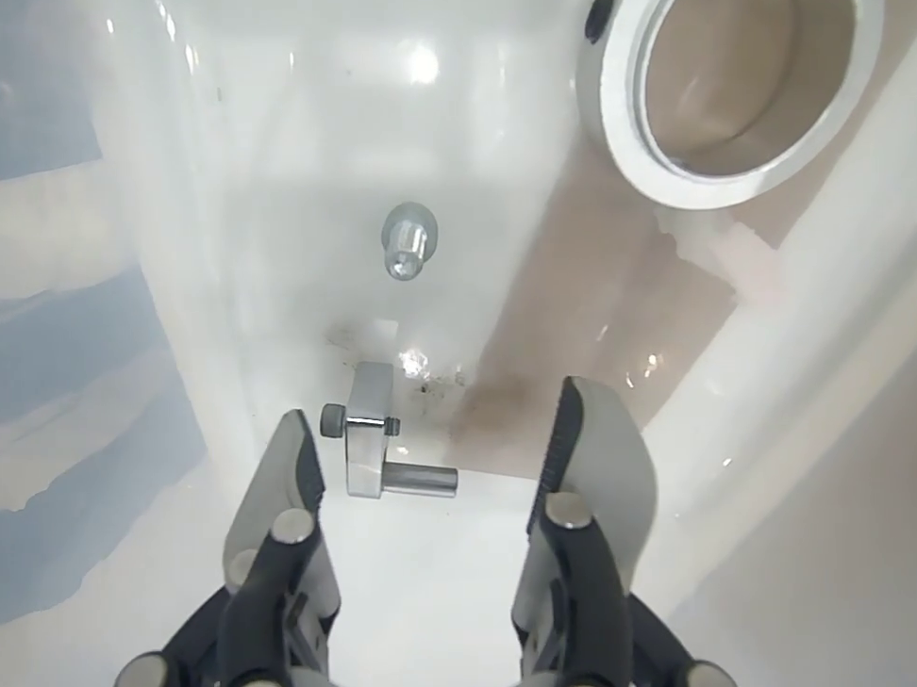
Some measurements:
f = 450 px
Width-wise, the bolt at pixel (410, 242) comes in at 1.3 centimetres.
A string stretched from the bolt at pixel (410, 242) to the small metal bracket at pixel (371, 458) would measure 5.4 centimetres.
